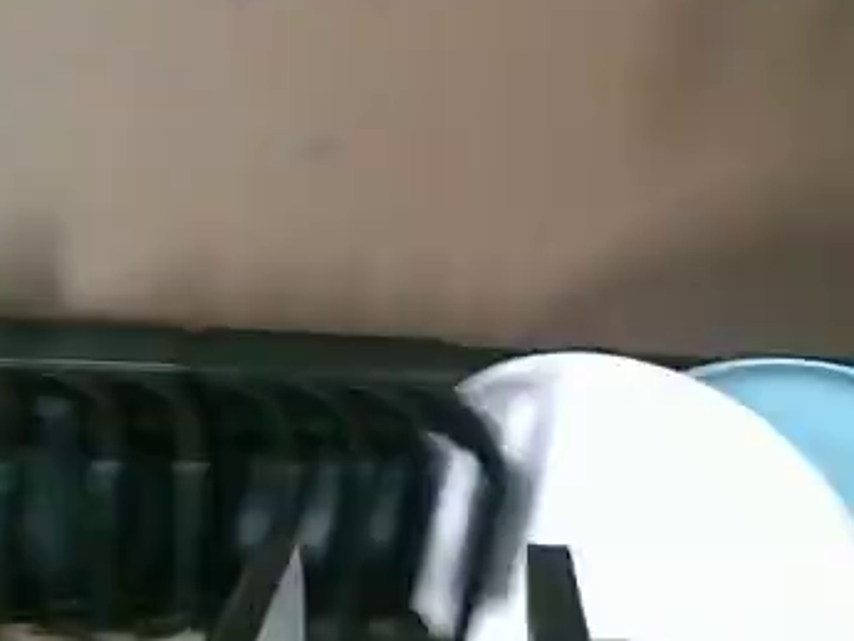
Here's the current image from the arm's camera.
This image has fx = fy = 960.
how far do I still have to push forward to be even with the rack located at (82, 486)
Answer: 15.5 cm
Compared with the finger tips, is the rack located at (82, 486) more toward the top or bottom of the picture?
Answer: top
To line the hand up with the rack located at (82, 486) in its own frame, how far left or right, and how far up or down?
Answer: left by 12.0 cm, down by 4.1 cm
